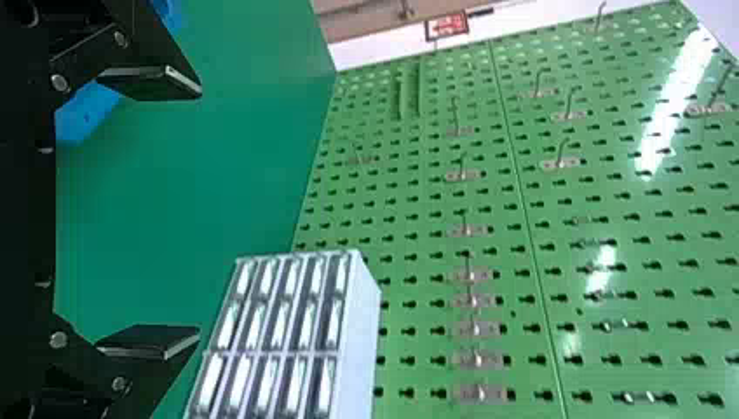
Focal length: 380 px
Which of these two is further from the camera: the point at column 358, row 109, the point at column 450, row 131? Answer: point at column 358, row 109
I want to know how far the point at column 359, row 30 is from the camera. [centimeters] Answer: 170.8
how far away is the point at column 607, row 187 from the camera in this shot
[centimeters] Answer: 71.5
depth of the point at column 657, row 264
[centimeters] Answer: 60.6
